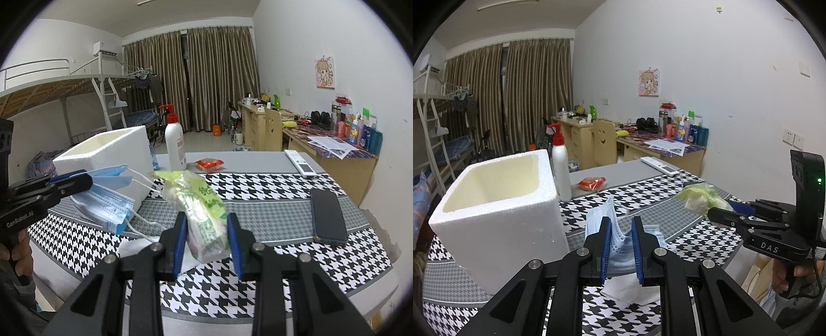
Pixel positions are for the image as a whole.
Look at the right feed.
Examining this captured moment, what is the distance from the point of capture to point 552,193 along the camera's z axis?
14.2 cm

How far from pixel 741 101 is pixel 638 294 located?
1.247m

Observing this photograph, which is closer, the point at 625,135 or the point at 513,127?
the point at 625,135

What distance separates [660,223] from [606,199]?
0.524ft

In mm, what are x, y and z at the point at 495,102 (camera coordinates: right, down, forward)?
(-2732, -1686, 2360)

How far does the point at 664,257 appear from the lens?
0.069 meters

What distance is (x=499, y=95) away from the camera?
7.664ft

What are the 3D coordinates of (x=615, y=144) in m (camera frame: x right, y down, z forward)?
(-0.036, -0.258, 1.158)

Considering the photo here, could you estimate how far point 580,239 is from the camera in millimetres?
293

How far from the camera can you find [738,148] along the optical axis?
907 millimetres

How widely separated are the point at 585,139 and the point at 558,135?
5.156 ft

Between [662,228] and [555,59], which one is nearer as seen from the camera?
[662,228]

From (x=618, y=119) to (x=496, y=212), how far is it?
211.5 centimetres

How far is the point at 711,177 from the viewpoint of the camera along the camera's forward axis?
3.794ft

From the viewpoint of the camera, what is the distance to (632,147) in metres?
1.049

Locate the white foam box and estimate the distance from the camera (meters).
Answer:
(497, 206), 0.113 meters

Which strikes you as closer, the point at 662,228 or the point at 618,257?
the point at 618,257

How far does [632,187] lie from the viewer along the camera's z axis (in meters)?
0.487
